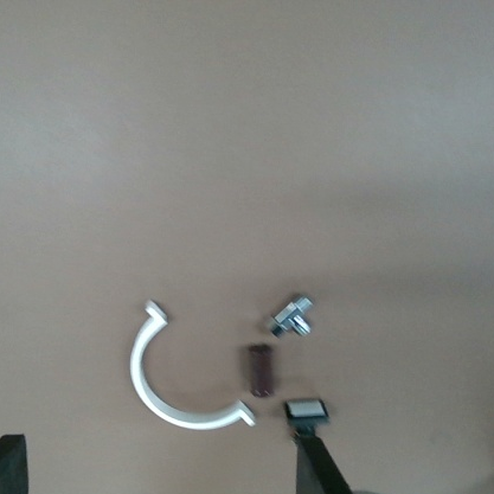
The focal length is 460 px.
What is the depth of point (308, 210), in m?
0.532
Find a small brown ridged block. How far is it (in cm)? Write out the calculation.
Location: (258, 367)
Opposite edges: (260, 344), (260, 396)
Apparent size = 396 - 344 = 52 px
Physical size ≈ 6.5 cm
Distance = focal length · physical size / apparent size = 460 · 6.5 / 52 = 57.5 cm
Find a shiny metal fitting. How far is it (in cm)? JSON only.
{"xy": [293, 316], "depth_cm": 54.7}
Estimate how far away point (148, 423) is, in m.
0.610
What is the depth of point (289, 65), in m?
0.493
